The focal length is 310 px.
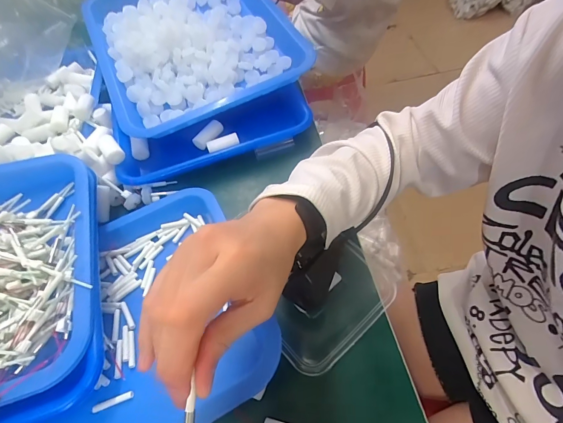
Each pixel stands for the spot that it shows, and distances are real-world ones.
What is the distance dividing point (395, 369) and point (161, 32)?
49.0 cm

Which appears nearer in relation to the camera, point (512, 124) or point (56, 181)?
point (512, 124)

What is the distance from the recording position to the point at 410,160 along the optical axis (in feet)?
1.029

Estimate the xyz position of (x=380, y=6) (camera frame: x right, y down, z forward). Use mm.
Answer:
(255, -528, 809)

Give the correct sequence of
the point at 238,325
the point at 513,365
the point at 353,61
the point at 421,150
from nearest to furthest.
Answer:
the point at 238,325 → the point at 421,150 → the point at 513,365 → the point at 353,61

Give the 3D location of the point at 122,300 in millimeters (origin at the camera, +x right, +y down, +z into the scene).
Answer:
(-149, 84, 295)

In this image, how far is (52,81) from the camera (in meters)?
0.509

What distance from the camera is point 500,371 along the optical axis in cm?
36.1

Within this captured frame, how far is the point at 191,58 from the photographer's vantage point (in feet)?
1.385

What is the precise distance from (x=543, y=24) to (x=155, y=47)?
418mm

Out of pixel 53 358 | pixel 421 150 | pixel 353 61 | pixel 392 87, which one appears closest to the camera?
pixel 53 358

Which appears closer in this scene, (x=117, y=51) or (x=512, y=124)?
(x=512, y=124)

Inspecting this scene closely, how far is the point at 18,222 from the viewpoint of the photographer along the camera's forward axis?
286 mm

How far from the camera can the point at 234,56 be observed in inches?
16.81

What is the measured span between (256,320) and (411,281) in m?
0.987

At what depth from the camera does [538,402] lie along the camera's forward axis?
0.330 metres

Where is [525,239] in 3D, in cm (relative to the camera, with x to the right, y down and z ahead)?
(23.7, 2.7, 30.6)

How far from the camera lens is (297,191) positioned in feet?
0.764

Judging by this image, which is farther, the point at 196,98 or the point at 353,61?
the point at 353,61

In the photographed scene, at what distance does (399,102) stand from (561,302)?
63.20 inches

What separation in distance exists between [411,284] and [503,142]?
881 millimetres

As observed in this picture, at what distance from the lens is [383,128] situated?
0.334 m

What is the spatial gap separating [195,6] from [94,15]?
152 mm
